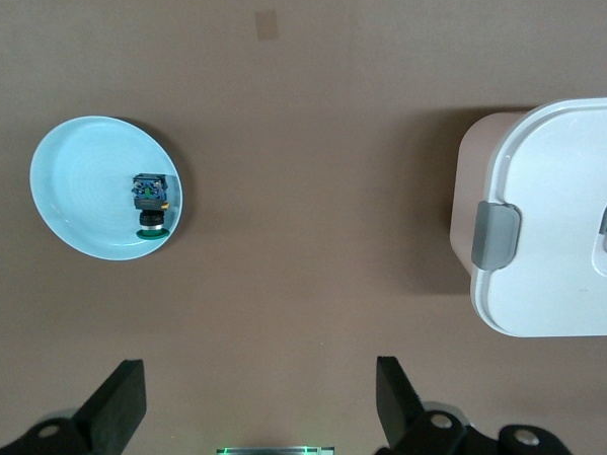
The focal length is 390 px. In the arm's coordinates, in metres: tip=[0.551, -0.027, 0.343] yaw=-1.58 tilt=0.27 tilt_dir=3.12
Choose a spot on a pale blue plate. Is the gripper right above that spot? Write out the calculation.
Pale blue plate: pixel (85, 165)
Going straight down, the gripper lands at: (279, 166)
Error right in the image ~ -0.241 m
Error up in the image ~ 0.009 m
Image right, in the arm's axes = (cos(yaw), sin(yaw)) = (cos(-1.58), sin(-1.58)) = (-0.009, -1.000)
Image up, in the arm's axes = (-sin(yaw), cos(yaw)) = (1.000, -0.009)
Move = error right * image right + error up * image up = -0.241 * (-0.009, -1.000) + 0.009 * (1.000, -0.009) = (0.011, 0.241) m
Target = tip + move = (0.551, -0.027) + (0.011, 0.241) = (0.562, 0.214) m
Length of the move = sqrt(0.011**2 + 0.241**2) = 0.241 m
Lined up (within 0.02 m)? 0.241 >= 0.02, so no
